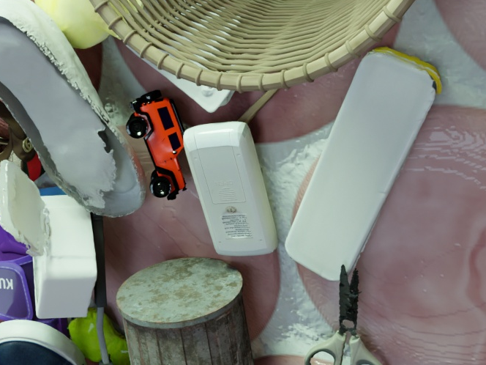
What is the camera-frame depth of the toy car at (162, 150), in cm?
62.7
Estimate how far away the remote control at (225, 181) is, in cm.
61.2
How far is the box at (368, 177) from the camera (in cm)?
55.4
